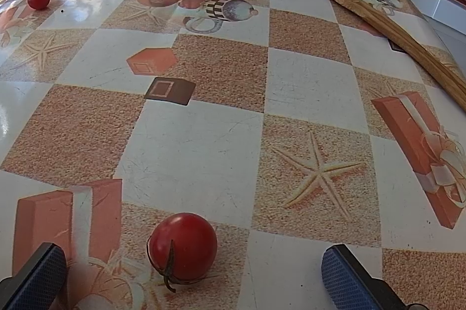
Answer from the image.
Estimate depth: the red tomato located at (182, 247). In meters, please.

0.096 m from the camera.

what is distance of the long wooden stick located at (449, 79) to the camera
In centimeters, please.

16.4 cm or so.

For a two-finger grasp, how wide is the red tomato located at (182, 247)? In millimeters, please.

It's about 24 mm across.

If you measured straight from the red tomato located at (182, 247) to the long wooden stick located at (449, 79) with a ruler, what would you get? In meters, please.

That's roughly 0.226 m.

